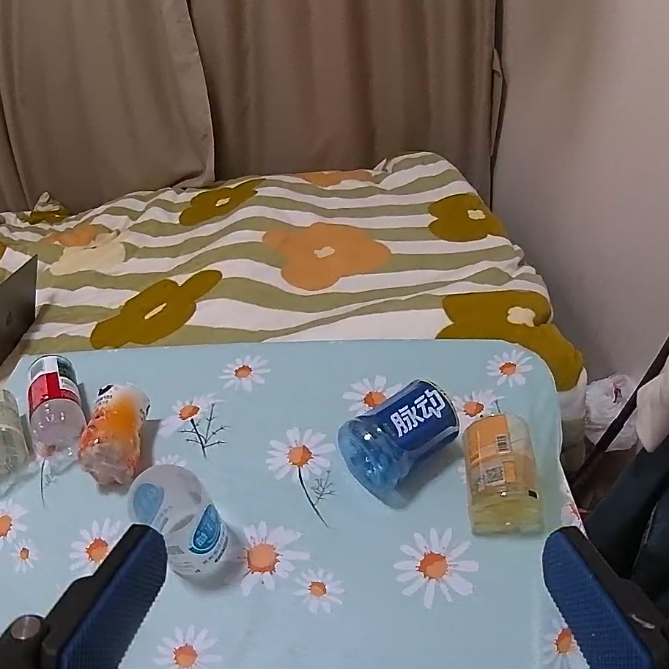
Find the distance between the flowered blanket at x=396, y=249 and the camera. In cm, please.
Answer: 98.5 centimetres
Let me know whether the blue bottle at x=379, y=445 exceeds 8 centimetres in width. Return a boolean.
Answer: false
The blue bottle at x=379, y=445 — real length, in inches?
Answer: 3.9 inches
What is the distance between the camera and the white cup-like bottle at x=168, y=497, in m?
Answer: 0.309 metres
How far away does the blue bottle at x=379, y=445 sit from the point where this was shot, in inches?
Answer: 13.5 inches
